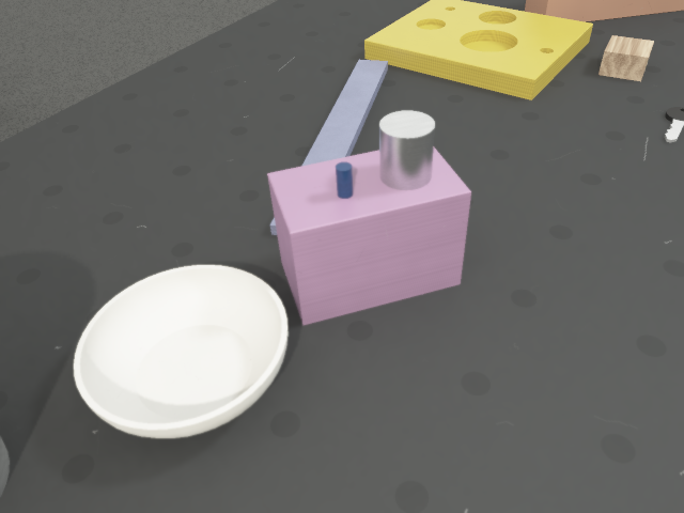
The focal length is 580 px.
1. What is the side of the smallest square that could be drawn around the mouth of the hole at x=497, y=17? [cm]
Roughly 3.1 cm
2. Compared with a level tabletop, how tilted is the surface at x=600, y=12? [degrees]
Roughly 90°
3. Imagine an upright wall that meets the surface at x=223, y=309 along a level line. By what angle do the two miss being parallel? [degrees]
Roughly 52°
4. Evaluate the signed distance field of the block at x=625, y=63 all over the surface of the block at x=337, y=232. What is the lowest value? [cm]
Roughly 22.8 cm
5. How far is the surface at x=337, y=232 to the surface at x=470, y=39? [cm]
Roughly 31.0 cm
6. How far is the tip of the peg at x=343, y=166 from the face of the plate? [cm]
Roughly 1.4 cm
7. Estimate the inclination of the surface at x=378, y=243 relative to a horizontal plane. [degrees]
Roughly 90°
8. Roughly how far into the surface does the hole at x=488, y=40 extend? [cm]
Roughly 0.9 cm
